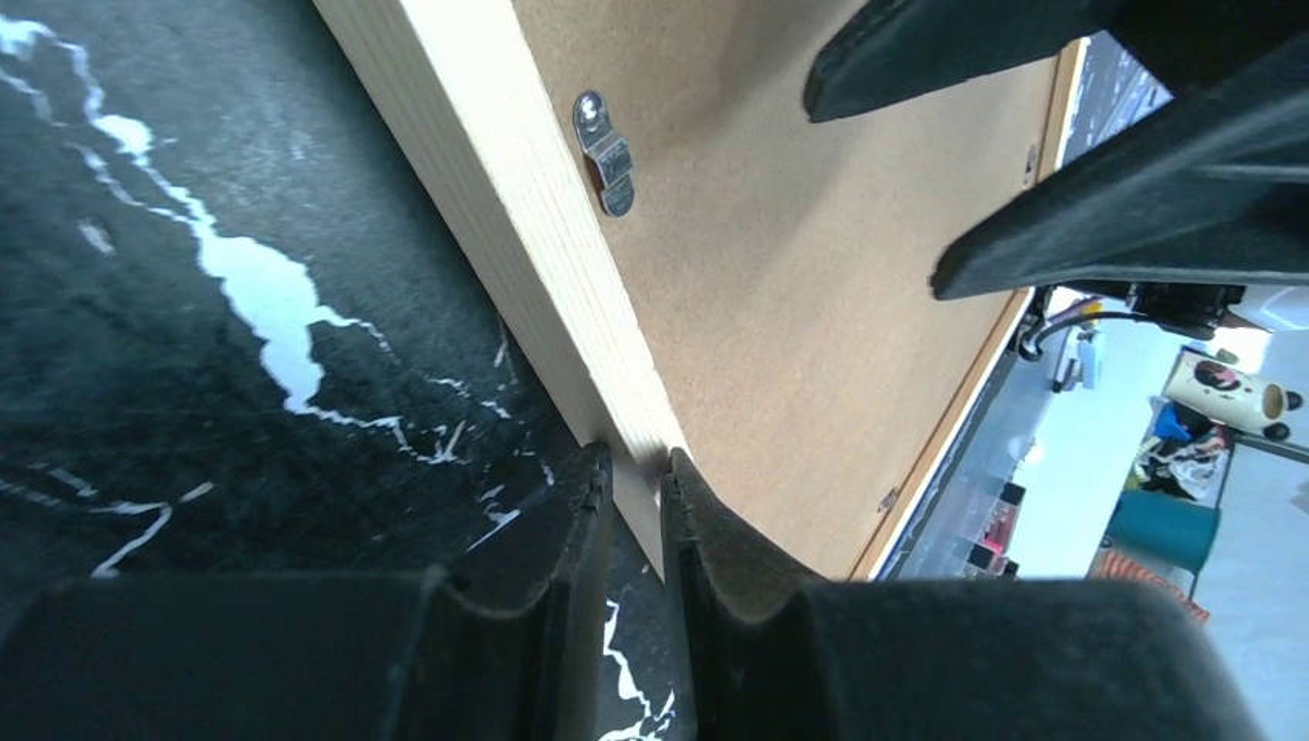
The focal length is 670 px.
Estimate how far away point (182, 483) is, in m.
0.091
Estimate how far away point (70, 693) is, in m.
0.030
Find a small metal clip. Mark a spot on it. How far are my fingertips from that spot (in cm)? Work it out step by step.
Where the fingertips would meet: pixel (631, 456), depth ≈ 14.9 cm
Small metal clip: pixel (607, 150), depth ≈ 12.5 cm
Forward = object depth - fingertip depth = 12.5 - 14.9 = -2.4 cm
Right of the fingertips ≈ -0.4 cm
Down from the fingertips ≈ -6.0 cm
Straight-line distance = sqrt(forward^2 + right^2 + down^2) = sqrt((-2.4)^2 + (-0.4)^2 + (-6.0)^2) = 6.5 cm
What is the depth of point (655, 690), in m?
0.238
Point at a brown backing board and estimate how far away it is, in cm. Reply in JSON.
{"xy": [788, 227], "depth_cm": 18.9}
